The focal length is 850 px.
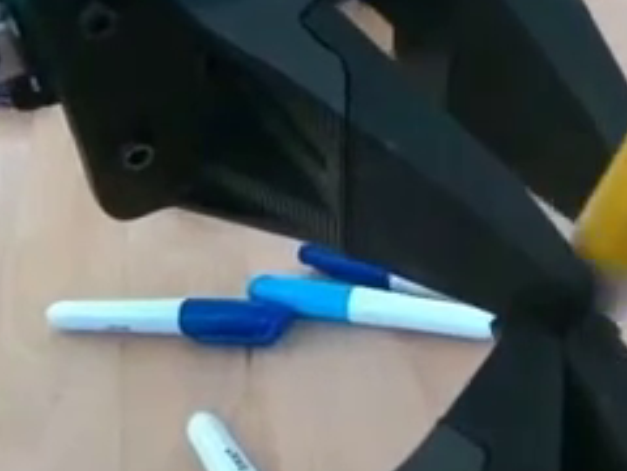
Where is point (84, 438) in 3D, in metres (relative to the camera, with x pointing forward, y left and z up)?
(0.285, 0.070, -0.063)

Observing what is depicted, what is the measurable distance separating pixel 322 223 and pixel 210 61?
27mm

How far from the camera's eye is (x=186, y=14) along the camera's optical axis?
11.3cm

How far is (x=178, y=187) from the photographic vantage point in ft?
0.460

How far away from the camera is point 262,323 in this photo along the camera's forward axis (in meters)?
0.296

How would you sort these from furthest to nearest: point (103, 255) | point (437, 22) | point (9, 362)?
point (103, 255) > point (9, 362) > point (437, 22)

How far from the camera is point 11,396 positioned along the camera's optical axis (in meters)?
0.305

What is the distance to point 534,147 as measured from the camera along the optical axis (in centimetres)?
12.8

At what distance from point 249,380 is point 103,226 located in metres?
0.119

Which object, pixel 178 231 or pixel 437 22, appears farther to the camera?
pixel 178 231

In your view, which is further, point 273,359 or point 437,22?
point 273,359

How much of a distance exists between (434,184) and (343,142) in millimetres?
13

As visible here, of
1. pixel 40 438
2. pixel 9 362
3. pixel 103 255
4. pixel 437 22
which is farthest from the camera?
pixel 103 255

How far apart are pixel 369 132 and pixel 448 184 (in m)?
0.012

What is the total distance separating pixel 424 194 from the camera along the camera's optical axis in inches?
4.27

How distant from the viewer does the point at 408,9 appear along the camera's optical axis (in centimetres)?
14.3

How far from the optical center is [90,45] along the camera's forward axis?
0.391 feet

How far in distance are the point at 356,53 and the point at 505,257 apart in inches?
1.32

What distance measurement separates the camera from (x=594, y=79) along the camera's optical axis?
4.72 inches

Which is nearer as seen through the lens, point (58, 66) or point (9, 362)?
point (58, 66)

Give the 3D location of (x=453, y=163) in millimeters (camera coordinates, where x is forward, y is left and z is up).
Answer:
(109, -18, 9)

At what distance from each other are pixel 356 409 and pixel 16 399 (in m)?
0.115

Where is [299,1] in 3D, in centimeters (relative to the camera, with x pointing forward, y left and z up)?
(11.5, 0.1, 3.1)
